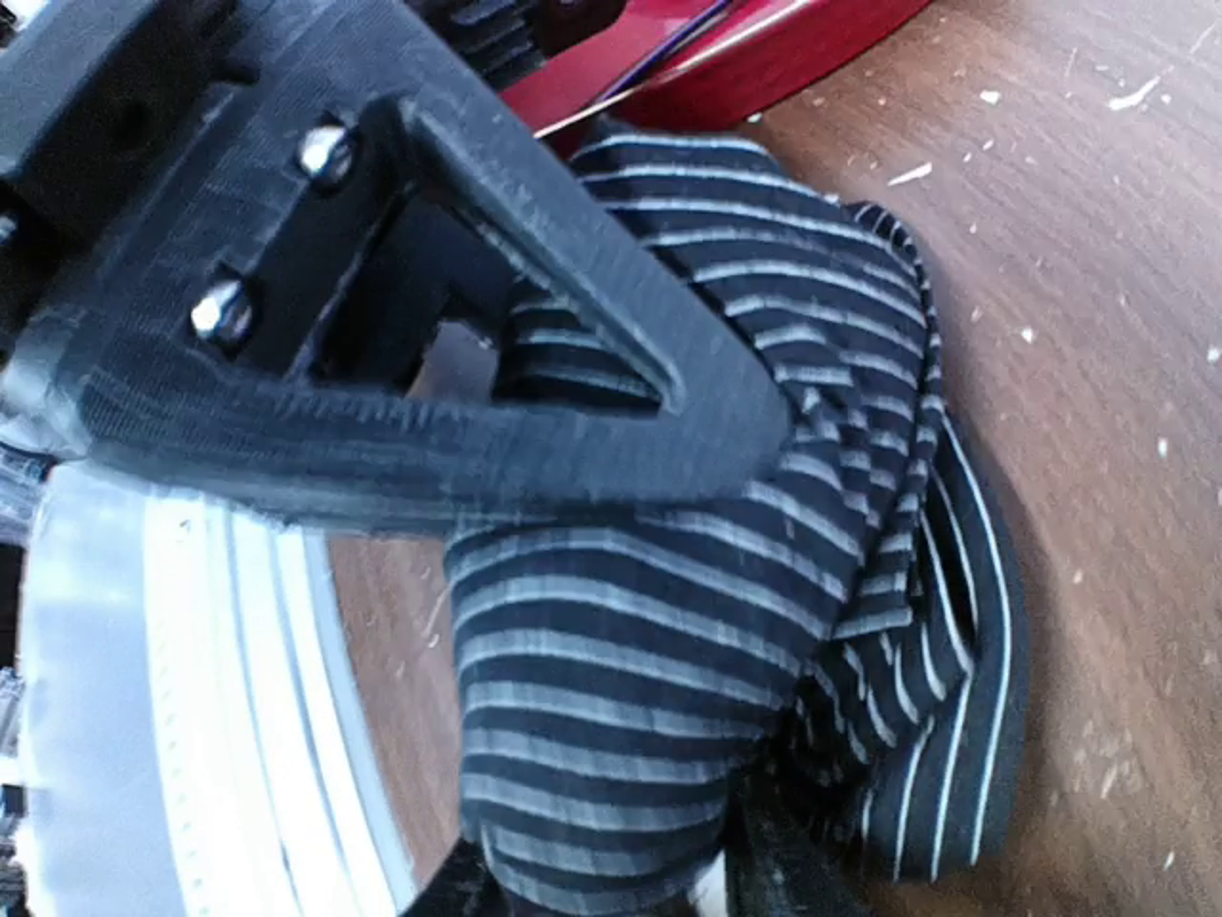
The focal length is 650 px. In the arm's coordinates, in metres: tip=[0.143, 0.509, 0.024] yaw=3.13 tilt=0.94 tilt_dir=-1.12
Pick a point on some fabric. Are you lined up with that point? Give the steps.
Fabric: pixel (650, 631)
Spot straight below the gripper: (669, 794)
Gap right in the image ≈ 0.024 m (measured in the arm's xy plane; from this camera angle, the point appears left of the landing spot)
Gap up in the image ≈ 0.022 m
Image right, in the arm's axes = (cos(yaw), sin(yaw)) = (cos(3.13), sin(3.13)) = (-1.000, 0.012)
Image up, in the arm's axes = (-sin(yaw), cos(yaw)) = (-0.012, -1.000)
Move = gap right * image right + gap up * image up = 0.024 * (-1.000, 0.012) + 0.022 * (-0.012, -1.000) = (-0.024, -0.022) m
Target = tip + move = (0.143, 0.509) + (-0.024, -0.022) = (0.119, 0.487) m
Distance to move = sqrt((-0.024)^2 + (-0.022)^2) = 0.033 m
Lined up (within 0.02 m)? 0.033 >= 0.02, so no
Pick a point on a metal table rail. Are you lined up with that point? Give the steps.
Metal table rail: pixel (172, 688)
Spot straight below the gripper: (669, 794)
Gap right in the image ≈ -0.219 m
Gap up in the image ≈ 0.011 m
Image right, in the arm's axes = (cos(yaw), sin(yaw)) = (cos(3.13), sin(3.13)) = (-1.000, 0.012)
Image up, in the arm's axes = (-sin(yaw), cos(yaw)) = (-0.012, -1.000)
Move = gap right * image right + gap up * image up = -0.219 * (-1.000, 0.012) + 0.011 * (-0.012, -1.000) = (0.219, -0.014) m
Target = tip + move = (0.143, 0.509) + (0.219, -0.014) = (0.362, 0.495) m
Distance to move = sqrt(0.219^2 + (-0.014)^2) = 0.219 m
Lined up (within 0.02 m)? 0.219 >= 0.02, so no
